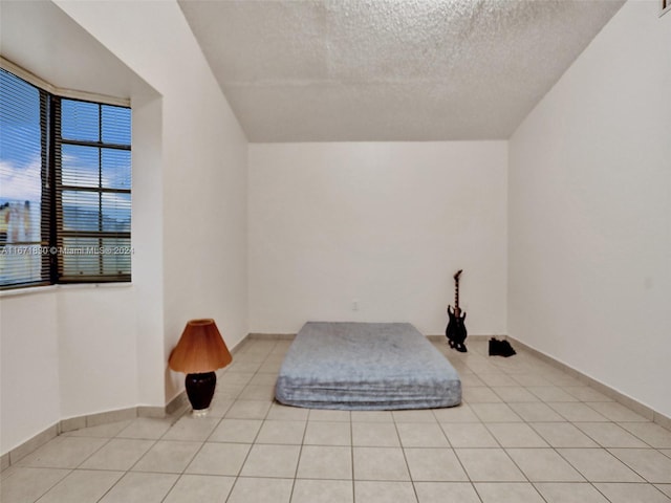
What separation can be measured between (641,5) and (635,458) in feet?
9.88

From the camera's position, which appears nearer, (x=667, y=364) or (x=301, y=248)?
(x=667, y=364)

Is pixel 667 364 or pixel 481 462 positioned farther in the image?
pixel 667 364

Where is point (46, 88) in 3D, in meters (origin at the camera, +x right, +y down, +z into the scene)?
(-1.81, -1.02, 2.03)

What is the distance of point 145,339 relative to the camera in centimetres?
222

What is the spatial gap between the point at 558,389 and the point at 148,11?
4165 millimetres

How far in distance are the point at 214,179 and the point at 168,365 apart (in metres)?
1.73

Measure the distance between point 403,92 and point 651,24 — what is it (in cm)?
187

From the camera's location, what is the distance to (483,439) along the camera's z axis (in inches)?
79.2

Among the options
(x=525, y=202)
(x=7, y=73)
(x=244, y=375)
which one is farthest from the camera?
(x=525, y=202)

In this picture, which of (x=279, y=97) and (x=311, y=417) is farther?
(x=279, y=97)

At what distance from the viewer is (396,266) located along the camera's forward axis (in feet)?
13.8

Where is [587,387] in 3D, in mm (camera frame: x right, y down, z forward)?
(2157, 1162, 2768)

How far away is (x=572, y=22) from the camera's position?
263 cm

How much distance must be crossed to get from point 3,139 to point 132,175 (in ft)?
2.06

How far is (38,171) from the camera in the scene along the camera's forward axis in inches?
77.5

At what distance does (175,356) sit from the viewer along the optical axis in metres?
2.22

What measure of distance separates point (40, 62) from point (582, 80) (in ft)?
13.3

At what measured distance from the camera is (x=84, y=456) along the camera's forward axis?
5.98 ft

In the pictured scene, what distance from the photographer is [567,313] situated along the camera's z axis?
10.1 ft

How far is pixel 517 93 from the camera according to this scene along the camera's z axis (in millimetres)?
3402

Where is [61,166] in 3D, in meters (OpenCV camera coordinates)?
(-1.78, -0.55, 2.10)

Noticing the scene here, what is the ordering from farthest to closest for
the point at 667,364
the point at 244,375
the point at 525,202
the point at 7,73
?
the point at 525,202 → the point at 244,375 → the point at 667,364 → the point at 7,73
